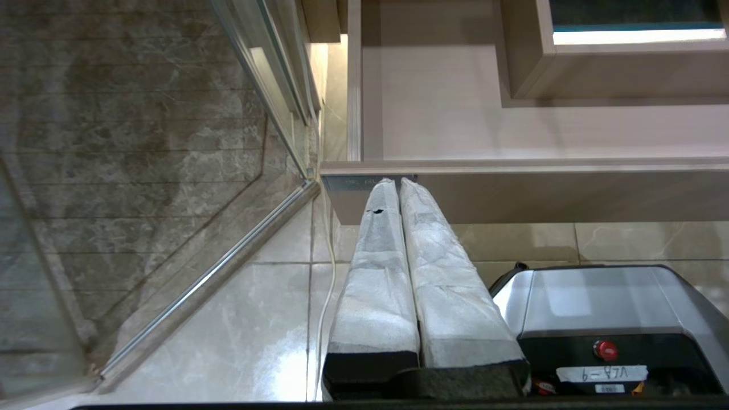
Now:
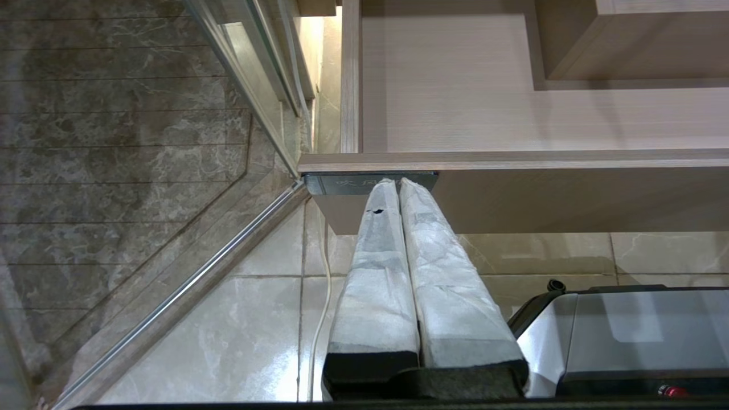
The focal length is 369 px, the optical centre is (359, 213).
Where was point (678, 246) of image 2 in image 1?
[631, 237]
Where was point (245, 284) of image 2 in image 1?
[262, 270]
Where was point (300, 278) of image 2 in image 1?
[309, 264]
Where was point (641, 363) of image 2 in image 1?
[581, 324]
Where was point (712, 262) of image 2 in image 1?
[660, 251]
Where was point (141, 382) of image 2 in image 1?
[174, 352]
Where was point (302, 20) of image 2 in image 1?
[312, 46]
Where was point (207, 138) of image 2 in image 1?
[227, 144]
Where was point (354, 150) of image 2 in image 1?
[357, 158]
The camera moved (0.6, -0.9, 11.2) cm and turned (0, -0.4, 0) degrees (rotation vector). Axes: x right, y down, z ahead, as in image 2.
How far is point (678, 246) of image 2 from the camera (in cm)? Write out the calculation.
Same point in image 1: (631, 237)
Lens distortion: too large to triangulate
Depth by eye ≈ 67.1 cm
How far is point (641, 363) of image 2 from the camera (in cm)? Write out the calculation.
Same point in image 1: (581, 324)
Lens distortion: small
Corrected for the turn = (581, 324) rotated by (0, 0.4, 0) degrees = (585, 324)
Disparity in x = 585 − 641 = -56 px
Pixels from centre = 585 − 359 = 226 px
Depth = (focal length × move right − pixels from centre × move ahead) ÷ disparity = (369 × 0.6 − 226 × 11.2) ÷ (-56) = (221.4 − 2531.2) ÷ (-56) = -2309.8 ÷ (-56) = 41.2 cm
